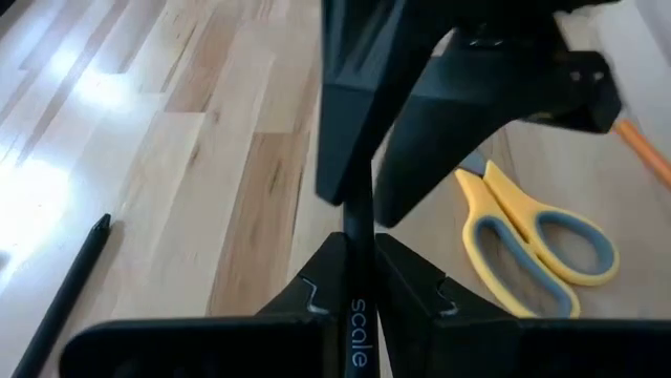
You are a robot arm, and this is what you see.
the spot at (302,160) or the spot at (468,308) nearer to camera The spot at (468,308).
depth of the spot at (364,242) 9.6 centimetres.
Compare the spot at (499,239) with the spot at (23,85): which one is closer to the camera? The spot at (499,239).
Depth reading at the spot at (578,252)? 18.9 centimetres.
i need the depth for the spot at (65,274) 21.5 centimetres.
